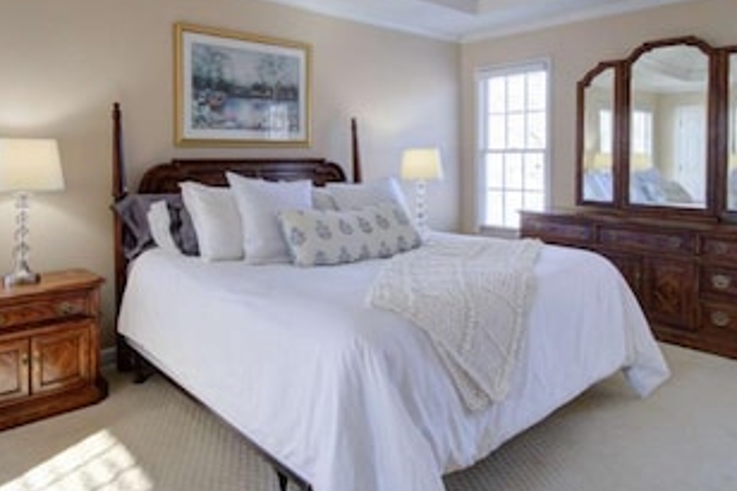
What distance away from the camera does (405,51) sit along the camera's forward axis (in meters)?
5.26

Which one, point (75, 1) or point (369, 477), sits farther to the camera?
point (75, 1)

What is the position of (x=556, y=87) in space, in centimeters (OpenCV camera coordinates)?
(169, -146, 511)

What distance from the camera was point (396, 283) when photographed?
249 centimetres

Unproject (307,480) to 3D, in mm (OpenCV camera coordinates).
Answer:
(-215, 781, 2096)

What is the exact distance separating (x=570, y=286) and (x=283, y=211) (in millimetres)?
1549

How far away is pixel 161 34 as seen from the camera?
12.2ft

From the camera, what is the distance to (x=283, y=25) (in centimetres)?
435

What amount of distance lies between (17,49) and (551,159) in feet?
14.0

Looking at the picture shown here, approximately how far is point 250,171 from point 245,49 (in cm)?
92

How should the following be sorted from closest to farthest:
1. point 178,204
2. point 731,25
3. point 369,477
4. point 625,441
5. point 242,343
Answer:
1. point 369,477
2. point 242,343
3. point 625,441
4. point 178,204
5. point 731,25

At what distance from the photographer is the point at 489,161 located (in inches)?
229

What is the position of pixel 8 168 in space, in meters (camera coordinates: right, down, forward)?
(-1.85, -0.41, 2.87)

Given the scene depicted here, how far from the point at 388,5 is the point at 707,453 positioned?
364cm

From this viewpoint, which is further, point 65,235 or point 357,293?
point 65,235

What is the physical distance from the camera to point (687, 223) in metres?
4.20

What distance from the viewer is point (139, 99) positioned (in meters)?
3.68

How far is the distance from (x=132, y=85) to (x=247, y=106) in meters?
0.86

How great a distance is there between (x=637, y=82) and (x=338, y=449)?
4027mm

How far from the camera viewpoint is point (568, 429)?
9.81 ft

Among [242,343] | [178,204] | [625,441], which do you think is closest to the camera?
[242,343]

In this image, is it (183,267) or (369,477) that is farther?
(183,267)

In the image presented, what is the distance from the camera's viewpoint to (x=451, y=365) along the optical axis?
214 centimetres
